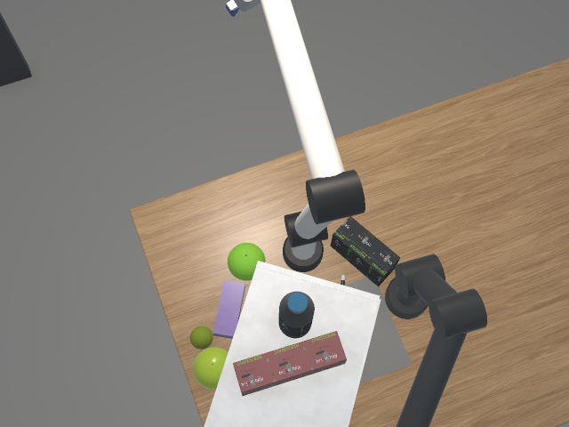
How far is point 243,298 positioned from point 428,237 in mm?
433

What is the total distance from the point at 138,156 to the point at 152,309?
0.539 m

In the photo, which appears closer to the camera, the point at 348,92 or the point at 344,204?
the point at 344,204

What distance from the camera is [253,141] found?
2.616 meters

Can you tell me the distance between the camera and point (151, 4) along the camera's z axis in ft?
9.256

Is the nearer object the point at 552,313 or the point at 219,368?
the point at 219,368

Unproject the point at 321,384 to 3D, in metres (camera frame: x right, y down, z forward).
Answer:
(0.060, 0.279, 1.241)

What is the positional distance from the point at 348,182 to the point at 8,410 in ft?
5.280

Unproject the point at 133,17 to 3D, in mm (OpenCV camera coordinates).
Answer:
(-554, -721, 2798)

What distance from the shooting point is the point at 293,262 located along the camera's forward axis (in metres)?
1.629

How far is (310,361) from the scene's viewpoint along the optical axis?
3.994ft

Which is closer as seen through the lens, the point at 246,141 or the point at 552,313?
the point at 552,313

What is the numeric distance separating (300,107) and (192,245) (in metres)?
0.588

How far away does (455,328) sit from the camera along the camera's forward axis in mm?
1288

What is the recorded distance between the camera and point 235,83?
2702 millimetres

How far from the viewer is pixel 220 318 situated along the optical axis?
159.1 centimetres

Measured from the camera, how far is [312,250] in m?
1.594
